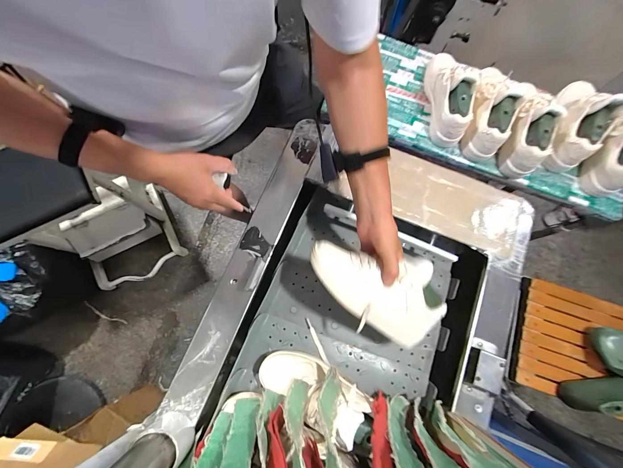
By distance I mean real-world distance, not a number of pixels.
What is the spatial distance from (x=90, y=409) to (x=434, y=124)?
166.8cm

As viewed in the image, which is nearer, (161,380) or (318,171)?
(318,171)

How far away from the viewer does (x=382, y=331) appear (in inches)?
19.70

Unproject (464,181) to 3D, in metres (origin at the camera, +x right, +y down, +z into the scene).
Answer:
(0.378, -0.131, 0.682)

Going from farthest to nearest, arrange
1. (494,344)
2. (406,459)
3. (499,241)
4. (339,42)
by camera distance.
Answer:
1. (499,241)
2. (494,344)
3. (406,459)
4. (339,42)

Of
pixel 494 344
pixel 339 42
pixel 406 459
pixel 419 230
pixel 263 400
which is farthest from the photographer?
pixel 419 230

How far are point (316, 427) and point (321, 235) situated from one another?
0.396 m

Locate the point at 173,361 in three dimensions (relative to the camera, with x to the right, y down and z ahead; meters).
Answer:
(-0.617, 0.569, 1.231)

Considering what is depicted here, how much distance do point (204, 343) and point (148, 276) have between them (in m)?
0.920

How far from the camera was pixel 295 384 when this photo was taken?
0.503m

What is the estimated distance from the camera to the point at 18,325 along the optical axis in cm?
99.1

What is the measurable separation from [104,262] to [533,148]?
5.296ft

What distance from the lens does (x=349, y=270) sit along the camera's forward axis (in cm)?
48.2

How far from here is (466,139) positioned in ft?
2.391

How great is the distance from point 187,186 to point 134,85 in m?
0.173

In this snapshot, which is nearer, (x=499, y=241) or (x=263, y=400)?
(x=263, y=400)

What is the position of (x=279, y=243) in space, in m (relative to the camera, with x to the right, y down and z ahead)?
(-0.071, 0.021, 0.607)

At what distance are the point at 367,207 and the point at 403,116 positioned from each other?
1.496 ft

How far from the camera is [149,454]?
0.411m

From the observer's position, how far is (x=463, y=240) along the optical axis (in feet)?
1.985

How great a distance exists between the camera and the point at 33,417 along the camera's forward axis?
3.479 feet

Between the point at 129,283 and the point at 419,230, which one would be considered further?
the point at 129,283

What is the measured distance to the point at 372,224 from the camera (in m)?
0.486
